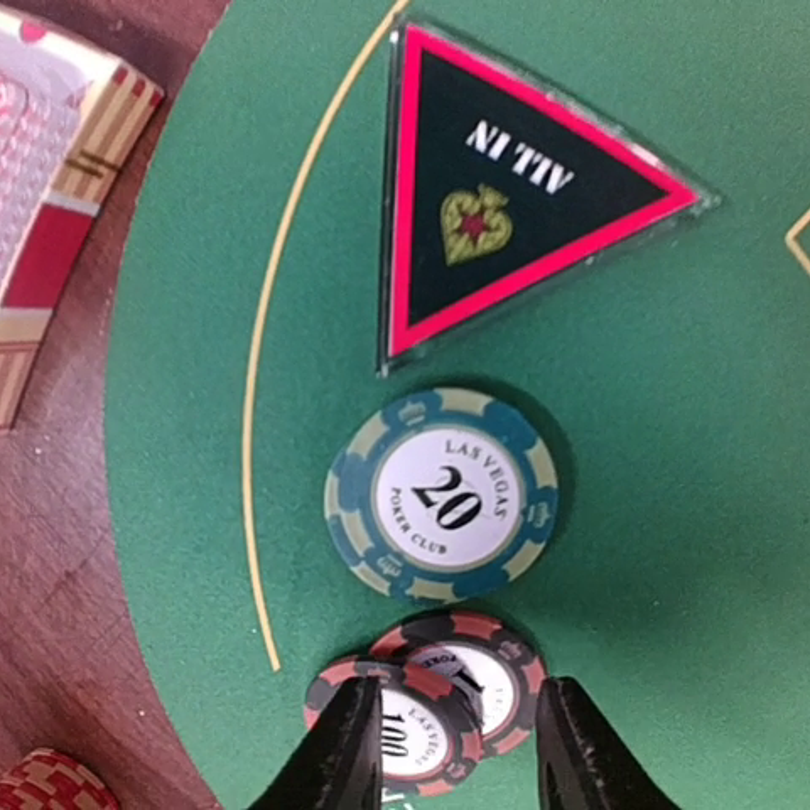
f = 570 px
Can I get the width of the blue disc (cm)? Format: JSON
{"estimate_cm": 4.4}
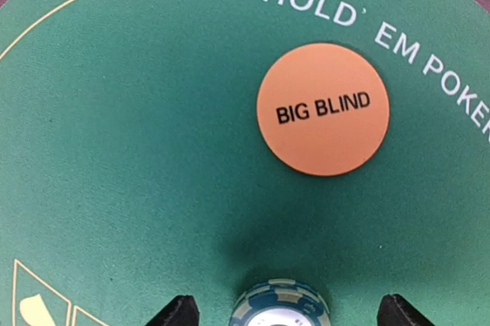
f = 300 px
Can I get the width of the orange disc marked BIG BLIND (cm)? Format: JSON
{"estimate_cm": 5.0}
